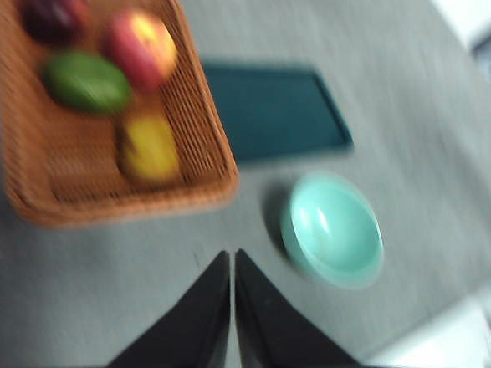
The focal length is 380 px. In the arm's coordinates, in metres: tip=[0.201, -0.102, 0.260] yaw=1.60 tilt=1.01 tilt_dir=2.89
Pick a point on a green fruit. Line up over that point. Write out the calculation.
Green fruit: at (87, 82)
Where the gripper would land: (113, 362)
Offset right in the picture ≈ -0.073 m
Offset up in the picture ≈ 0.225 m
Picture right, in the arm's axes = (cos(yaw), sin(yaw)) = (cos(1.60), sin(1.60)) = (-0.029, 1.000)
Picture up, in the arm's axes = (-sin(yaw), cos(yaw)) = (-1.000, -0.029)
Move = offset right × picture right + offset up × picture up = -0.073 × (-0.029, 1.000) + 0.225 × (-1.000, -0.029) = (-0.223, -0.080) m
Goal = tip + move = (0.201, -0.102) + (-0.223, -0.080) = (-0.022, -0.182) m
Length of the move = √((-0.223)² + (-0.080)²) = 0.237 m
Lined up before the move (within 0.02 m)? 0.237 ≥ 0.02, so no
